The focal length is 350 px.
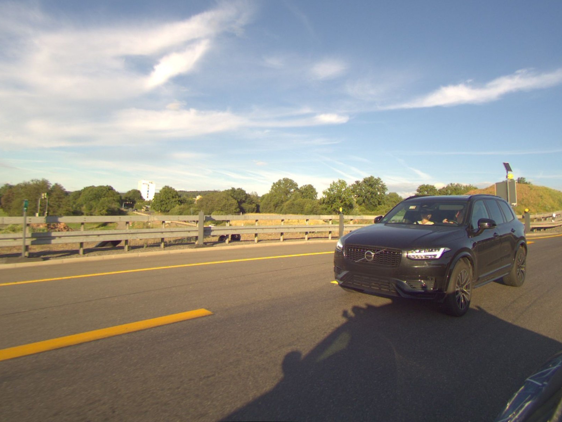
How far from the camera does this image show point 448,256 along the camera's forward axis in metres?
4.89

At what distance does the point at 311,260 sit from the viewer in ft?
32.3

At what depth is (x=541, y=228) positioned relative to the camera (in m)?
26.1

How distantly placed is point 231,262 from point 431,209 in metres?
4.88

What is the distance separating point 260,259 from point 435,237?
18.2 feet

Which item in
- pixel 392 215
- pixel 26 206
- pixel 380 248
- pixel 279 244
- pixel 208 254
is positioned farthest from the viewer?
pixel 279 244

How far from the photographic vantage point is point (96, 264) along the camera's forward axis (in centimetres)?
842

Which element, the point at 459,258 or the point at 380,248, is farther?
the point at 380,248

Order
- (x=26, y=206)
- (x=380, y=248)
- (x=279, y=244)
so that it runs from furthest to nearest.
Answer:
(x=279, y=244) → (x=26, y=206) → (x=380, y=248)

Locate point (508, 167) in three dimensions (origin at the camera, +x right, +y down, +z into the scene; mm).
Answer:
(14268, -2648, 22947)

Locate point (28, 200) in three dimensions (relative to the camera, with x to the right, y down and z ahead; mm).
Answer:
(-6259, -254, 8261)

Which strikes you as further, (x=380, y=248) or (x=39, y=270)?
(x=39, y=270)

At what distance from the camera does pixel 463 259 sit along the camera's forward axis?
205 inches

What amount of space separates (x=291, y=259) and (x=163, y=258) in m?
3.61

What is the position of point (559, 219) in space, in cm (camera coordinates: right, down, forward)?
(1950, 56, 2590)

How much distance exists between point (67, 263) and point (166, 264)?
8.19 feet

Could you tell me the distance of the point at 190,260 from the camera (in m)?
9.40

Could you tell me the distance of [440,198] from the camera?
6.63 m

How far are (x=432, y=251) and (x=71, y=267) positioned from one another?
7.75m

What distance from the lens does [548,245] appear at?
15106mm

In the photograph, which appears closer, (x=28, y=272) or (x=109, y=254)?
(x=28, y=272)

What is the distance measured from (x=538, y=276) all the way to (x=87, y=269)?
10.1 meters

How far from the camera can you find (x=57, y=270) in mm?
7594
